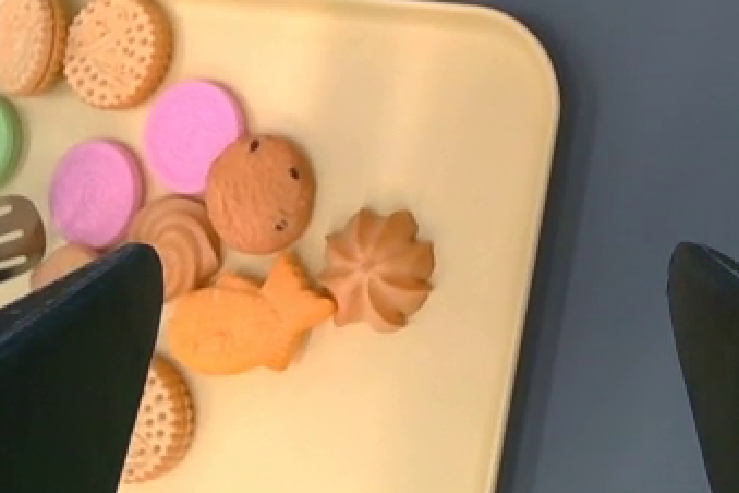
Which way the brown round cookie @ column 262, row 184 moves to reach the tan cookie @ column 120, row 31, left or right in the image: left.
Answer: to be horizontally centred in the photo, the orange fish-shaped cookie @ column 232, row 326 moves right.
